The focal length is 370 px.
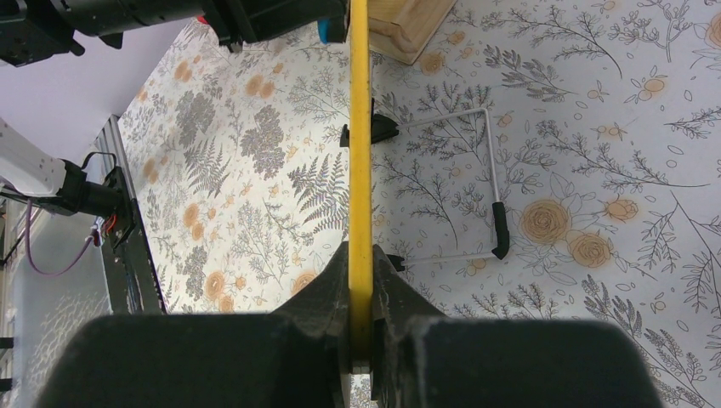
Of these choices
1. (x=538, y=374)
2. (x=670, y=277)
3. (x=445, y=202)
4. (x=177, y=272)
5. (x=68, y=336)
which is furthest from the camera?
(x=68, y=336)

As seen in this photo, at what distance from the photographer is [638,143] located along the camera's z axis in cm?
28.7

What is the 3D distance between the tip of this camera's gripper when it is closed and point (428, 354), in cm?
11.8

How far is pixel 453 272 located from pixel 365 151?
0.259 meters

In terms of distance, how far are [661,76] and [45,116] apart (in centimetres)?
111.6

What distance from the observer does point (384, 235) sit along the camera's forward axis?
389 mm

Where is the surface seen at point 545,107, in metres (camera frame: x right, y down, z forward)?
(0.165, -0.092, 0.333)

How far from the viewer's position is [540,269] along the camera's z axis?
0.300 metres

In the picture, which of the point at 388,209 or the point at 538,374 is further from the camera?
the point at 388,209

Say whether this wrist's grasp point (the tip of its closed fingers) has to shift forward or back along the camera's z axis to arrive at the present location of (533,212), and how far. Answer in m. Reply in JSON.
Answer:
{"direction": "forward", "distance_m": 0.166}

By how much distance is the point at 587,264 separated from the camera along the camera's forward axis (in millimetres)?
284

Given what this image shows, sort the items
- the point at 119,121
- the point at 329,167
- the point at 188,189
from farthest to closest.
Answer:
the point at 119,121, the point at 188,189, the point at 329,167

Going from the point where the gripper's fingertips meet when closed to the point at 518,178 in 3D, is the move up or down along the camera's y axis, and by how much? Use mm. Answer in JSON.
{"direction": "up", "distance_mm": 44}

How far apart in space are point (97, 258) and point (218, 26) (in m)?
0.669

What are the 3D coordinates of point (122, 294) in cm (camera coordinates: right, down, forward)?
(-42.1, 15.0, 63.7)

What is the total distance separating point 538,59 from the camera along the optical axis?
13.73 inches

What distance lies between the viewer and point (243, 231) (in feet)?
1.690

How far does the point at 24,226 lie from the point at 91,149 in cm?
35.2

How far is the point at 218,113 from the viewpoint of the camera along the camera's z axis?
0.636 m

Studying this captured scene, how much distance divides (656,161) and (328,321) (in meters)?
0.313

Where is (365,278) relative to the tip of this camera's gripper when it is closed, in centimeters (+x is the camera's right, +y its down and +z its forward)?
(0.1, 0.2, -4.9)

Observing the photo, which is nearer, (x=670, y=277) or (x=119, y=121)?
(x=670, y=277)

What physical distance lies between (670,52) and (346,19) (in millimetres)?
263

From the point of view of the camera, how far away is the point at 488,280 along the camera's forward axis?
320 millimetres

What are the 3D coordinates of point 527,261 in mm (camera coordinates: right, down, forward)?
(137, 44, 307)

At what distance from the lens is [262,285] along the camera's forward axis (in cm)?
46.6

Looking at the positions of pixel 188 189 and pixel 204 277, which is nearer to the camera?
pixel 204 277
